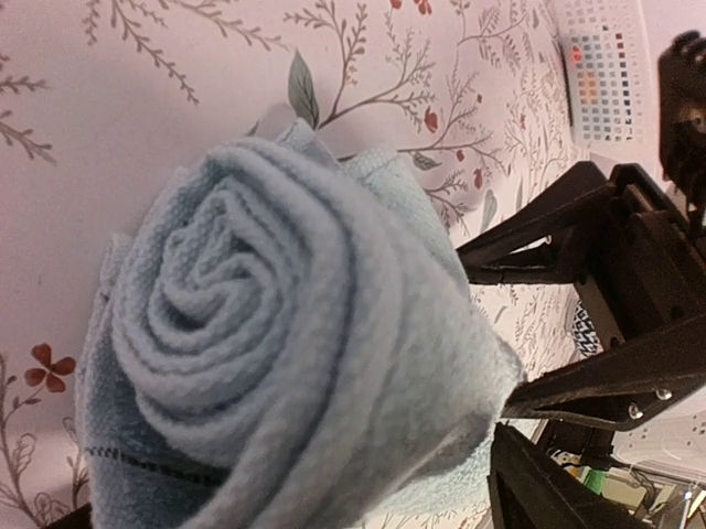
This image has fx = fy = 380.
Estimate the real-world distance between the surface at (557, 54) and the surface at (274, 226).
approximately 0.424 m
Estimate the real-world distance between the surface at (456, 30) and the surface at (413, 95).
approximately 0.064 m
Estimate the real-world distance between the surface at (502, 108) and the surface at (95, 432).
approximately 0.259 m
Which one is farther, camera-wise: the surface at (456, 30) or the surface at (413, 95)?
the surface at (456, 30)
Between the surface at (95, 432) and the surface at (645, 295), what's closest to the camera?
the surface at (95, 432)
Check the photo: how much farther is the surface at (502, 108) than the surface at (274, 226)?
approximately 0.143 m
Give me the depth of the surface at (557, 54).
approximately 0.336 m
